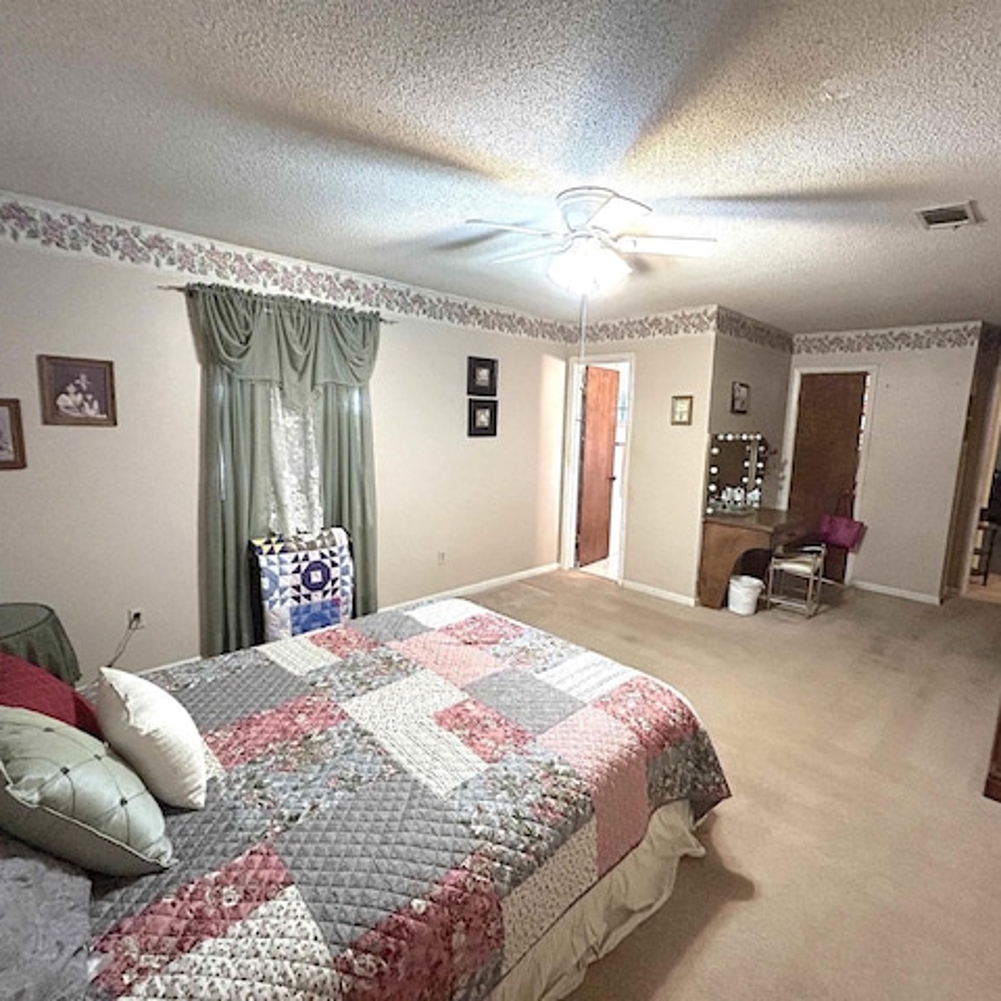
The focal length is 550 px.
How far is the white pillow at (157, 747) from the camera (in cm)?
129.1
